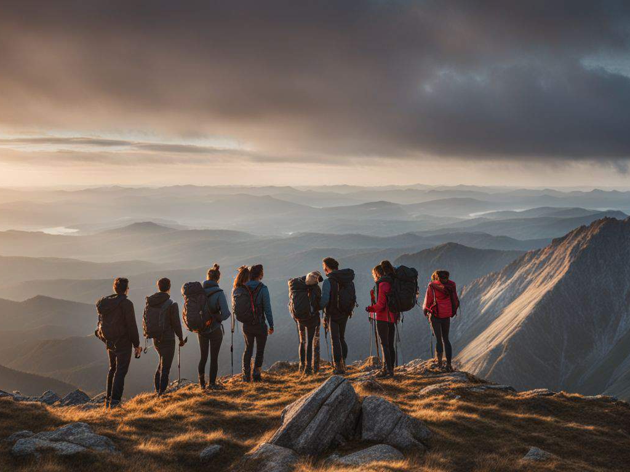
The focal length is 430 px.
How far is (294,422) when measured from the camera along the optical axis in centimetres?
977

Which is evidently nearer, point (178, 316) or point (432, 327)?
point (178, 316)

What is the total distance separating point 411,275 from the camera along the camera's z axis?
15.4 m

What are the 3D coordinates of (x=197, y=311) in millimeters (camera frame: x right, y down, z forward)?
(-3837, 2507, 14016)

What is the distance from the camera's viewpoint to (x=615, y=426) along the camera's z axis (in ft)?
42.9

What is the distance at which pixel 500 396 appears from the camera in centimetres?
1462

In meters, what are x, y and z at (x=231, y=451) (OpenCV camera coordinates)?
(-1.87, 4.81, 9.52)

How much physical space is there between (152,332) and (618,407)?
51.3 ft

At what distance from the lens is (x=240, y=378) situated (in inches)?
686

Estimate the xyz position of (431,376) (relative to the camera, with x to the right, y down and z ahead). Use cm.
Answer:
(442, 540, 1667)

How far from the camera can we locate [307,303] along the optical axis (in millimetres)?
15961

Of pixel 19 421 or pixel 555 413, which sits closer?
pixel 19 421

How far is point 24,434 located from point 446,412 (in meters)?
10.4

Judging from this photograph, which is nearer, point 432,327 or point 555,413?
point 555,413

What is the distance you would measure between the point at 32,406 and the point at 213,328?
216 inches

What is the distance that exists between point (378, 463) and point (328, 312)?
7.64 m

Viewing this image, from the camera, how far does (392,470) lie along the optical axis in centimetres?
817

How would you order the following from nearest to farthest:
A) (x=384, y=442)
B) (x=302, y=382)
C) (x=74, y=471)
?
(x=74, y=471), (x=384, y=442), (x=302, y=382)

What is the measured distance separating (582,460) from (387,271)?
7343mm

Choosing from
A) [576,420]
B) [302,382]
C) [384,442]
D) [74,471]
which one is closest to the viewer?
[74,471]

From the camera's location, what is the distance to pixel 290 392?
46.7ft

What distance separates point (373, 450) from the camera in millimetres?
9314

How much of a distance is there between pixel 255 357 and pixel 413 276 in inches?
259
